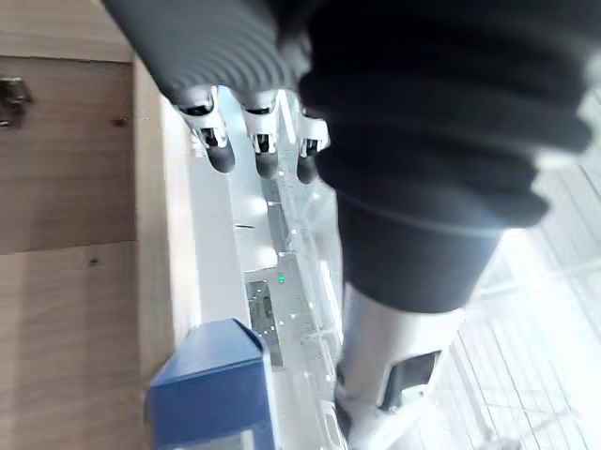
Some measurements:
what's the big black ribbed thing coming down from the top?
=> it looks like part of the robot's own hand, probably its thumb.
the black ribbed cover at <423, 142> further than 0.09m from cam
=> No
Pick the farther one: the spot at <453, 302> or the spot at <76, 419>.
=> The spot at <76, 419>
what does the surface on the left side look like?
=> it's brown with a wood-grain look and a paler edge.
The spot at <354, 254> — depth, in meters?
=> 0.067m
nearer the camera? the spot at <378, 288> or the spot at <59, 323>
=> The spot at <378, 288>
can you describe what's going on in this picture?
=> a robot hand with dark ribbed parts and silvery finger joints reaches in from the top, over a very bright, washed-out area with clear and white surfaces. a blue object sits near the bottom, and there's brown wood-look paneling along the left. thin grid-like lines show on the right side.
